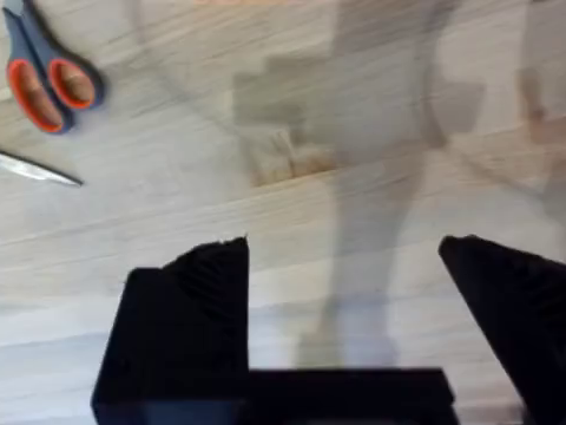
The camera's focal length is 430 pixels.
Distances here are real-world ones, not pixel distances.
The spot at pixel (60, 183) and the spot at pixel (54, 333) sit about 21.1 cm from each other.
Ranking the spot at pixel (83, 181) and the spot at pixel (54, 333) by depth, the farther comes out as the spot at pixel (54, 333).
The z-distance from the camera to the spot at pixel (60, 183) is 40.6 cm.
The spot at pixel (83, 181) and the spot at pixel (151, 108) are 10.7 cm apart.
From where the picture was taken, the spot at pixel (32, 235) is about 43.7 cm away.
